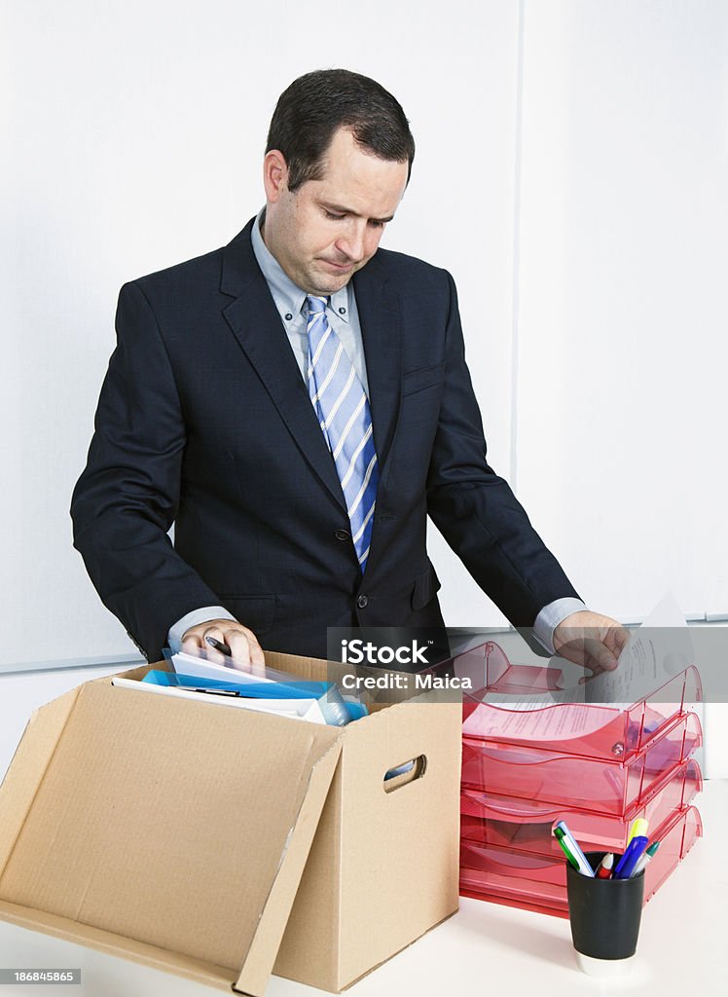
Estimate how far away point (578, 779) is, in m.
1.172
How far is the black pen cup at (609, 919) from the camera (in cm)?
101.0
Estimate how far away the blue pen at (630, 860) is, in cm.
103.6
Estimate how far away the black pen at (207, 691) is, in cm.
109.2
